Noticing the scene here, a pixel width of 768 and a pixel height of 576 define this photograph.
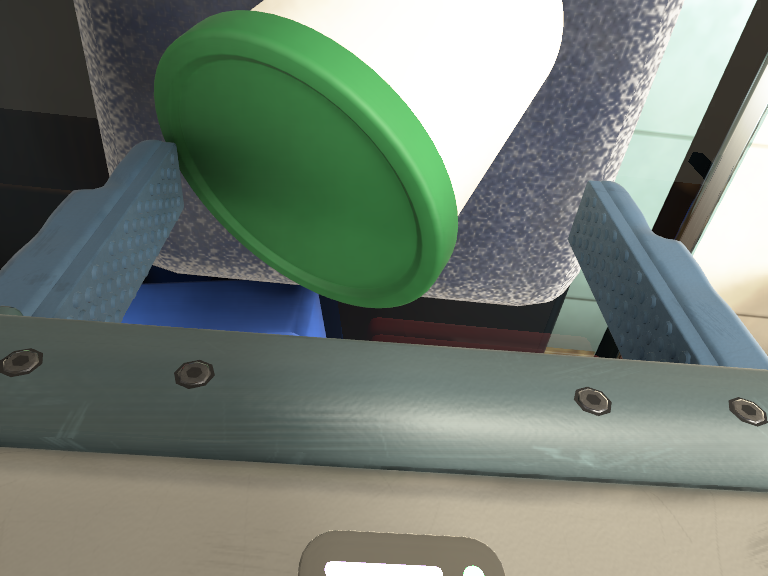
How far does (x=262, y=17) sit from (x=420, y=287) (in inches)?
2.76

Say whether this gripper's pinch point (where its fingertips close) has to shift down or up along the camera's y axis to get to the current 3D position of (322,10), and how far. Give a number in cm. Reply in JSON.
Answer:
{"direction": "up", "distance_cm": 3.3}

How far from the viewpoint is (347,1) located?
0.126 metres

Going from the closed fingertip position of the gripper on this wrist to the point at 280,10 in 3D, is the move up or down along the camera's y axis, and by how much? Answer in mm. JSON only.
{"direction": "up", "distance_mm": 34}

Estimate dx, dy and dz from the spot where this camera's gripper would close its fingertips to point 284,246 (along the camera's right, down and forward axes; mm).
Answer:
(-29, 14, 8)

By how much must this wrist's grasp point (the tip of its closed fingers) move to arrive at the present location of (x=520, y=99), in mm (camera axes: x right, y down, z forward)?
(38, -26, -2)

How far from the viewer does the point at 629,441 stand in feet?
0.228

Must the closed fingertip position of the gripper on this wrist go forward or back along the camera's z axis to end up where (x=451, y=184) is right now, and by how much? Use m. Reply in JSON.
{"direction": "back", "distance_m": 0.037}

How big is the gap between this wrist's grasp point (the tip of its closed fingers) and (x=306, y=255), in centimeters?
2.8

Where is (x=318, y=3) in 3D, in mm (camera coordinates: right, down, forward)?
(-14, -62, 125)

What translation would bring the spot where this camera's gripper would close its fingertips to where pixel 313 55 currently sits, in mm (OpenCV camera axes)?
(-13, -17, -52)

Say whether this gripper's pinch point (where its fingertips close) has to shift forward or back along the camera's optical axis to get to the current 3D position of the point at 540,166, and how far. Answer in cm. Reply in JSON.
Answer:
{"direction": "forward", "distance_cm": 8.3}

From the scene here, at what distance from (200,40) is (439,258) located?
69 millimetres

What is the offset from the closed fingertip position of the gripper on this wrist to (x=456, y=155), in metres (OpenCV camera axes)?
(0.017, -0.004, -0.029)

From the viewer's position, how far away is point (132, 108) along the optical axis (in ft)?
0.769

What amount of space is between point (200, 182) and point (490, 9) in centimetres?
9.1

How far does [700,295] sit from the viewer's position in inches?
4.64

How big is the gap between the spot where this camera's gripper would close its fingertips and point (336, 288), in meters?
0.031

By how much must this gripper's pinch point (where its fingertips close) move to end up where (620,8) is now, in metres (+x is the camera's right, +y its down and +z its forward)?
(0.085, -0.074, 0.045)

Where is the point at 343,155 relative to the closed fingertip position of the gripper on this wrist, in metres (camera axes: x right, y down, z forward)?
(-0.008, -0.002, -0.036)
